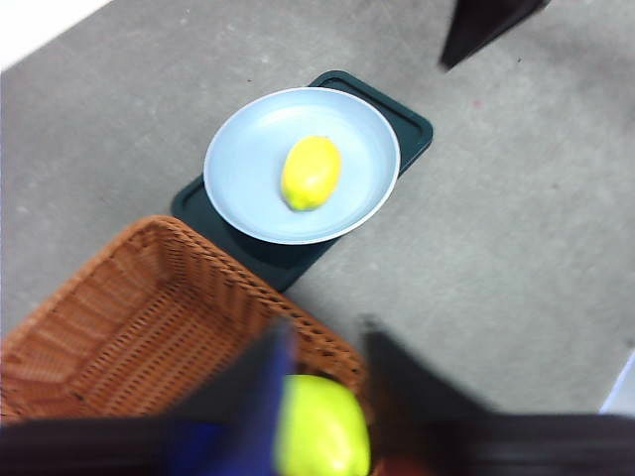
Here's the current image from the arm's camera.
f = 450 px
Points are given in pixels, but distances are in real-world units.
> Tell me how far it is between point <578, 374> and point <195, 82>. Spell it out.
Twenty-one inches.
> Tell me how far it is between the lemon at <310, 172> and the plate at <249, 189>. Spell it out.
Three inches.
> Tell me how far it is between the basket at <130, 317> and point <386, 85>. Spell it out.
Fifteen inches.
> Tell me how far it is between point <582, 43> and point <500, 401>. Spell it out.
Eighteen inches.
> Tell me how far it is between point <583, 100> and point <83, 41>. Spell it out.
Twenty-six inches.
